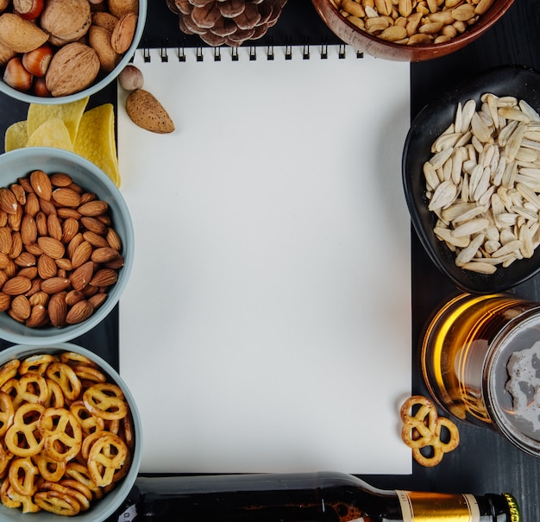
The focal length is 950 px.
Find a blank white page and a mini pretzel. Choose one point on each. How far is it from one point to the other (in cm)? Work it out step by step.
Blank white page: pixel (270, 264), depth ≈ 66.6 cm
Mini pretzel: pixel (426, 430), depth ≈ 65.6 cm
Offset across the image ≈ 15.7 cm
Depth offset = 66.6 - 65.6 = 1.0 cm
Straight-line distance = √(offset across the image² + depth offset²) = √(15.7² + 1.0²) = 15.7 cm
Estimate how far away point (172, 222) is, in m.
0.666
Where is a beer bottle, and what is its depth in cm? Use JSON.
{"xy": [301, 500], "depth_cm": 63.0}
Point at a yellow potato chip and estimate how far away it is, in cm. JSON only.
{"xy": [99, 140], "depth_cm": 64.2}
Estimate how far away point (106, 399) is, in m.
0.622
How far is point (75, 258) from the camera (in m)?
0.619
